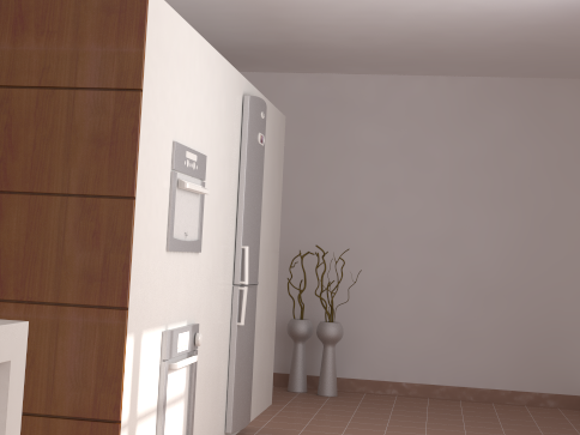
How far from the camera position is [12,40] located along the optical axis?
397 centimetres

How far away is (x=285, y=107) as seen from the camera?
28.2 ft

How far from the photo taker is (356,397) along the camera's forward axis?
26.6 feet

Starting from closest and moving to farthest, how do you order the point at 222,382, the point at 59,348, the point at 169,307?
the point at 59,348
the point at 169,307
the point at 222,382

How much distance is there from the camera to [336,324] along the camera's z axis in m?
8.07

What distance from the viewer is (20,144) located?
3941 mm

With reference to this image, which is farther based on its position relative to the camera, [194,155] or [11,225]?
[194,155]

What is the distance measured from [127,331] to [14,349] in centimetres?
98

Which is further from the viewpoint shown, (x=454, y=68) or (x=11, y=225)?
(x=454, y=68)

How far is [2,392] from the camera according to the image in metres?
2.90

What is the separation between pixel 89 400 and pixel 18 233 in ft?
2.18

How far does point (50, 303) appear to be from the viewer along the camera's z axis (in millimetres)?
3921

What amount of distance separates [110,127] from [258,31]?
10.9ft

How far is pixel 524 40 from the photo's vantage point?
6951 mm

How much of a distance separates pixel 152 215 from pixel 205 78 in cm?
103

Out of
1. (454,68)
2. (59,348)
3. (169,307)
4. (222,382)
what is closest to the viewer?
(59,348)

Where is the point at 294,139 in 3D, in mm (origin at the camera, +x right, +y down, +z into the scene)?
(33, -630, 8579)

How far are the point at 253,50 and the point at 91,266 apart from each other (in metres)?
4.12

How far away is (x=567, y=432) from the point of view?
703cm

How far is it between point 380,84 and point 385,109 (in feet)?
0.68

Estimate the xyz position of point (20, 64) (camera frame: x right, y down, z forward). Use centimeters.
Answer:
(-102, -58, 395)

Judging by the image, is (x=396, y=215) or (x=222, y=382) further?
(x=396, y=215)

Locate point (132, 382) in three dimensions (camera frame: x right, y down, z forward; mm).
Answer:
(-585, 610, 3981)
